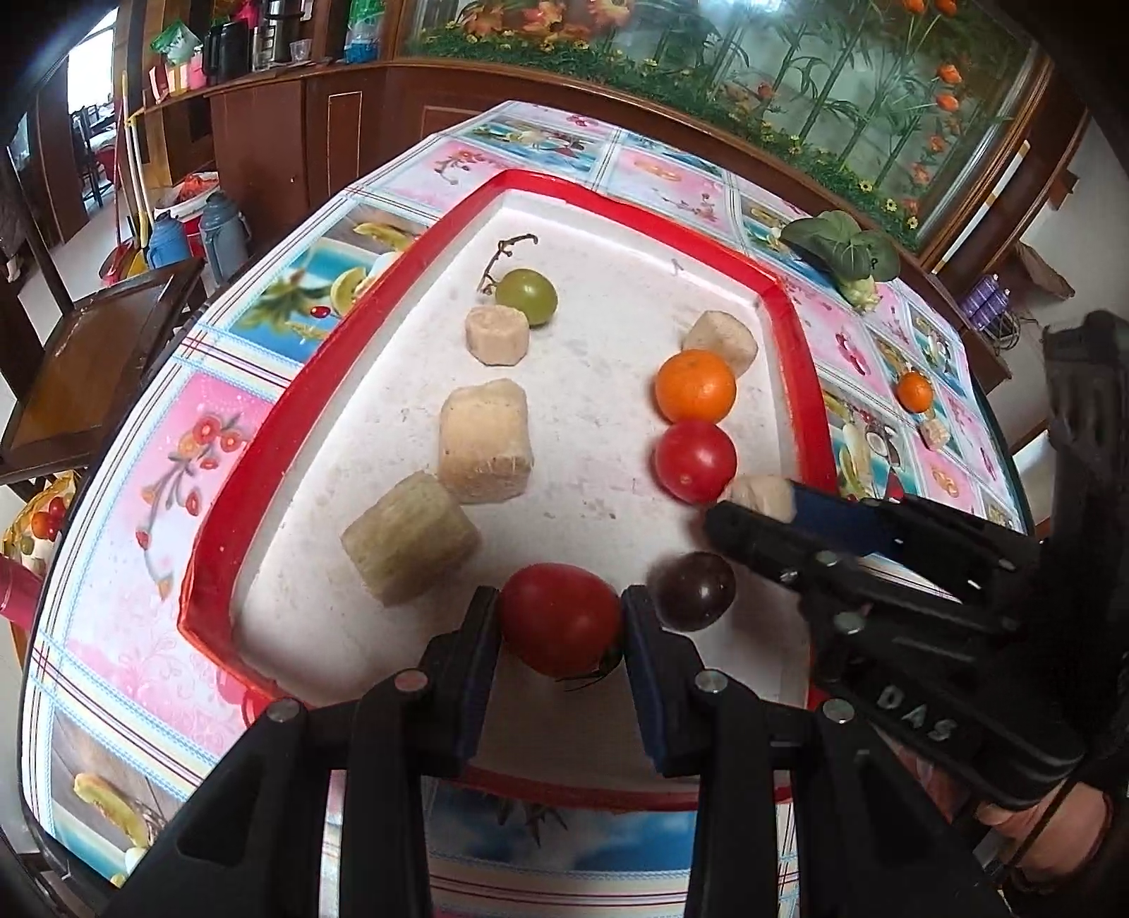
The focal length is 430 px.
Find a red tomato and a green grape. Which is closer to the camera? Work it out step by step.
Red tomato: at (560, 616), depth ≈ 10.3 cm
Green grape: at (528, 297), depth ≈ 17.4 cm
Comparison: 10.3 < 17.4
Answer: red tomato
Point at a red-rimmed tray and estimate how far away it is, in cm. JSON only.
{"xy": [233, 509], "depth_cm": 9.9}
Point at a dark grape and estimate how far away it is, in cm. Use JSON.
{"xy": [692, 589], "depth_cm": 12.2}
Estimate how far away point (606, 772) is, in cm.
11.0
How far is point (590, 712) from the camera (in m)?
0.119
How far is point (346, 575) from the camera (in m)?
0.120
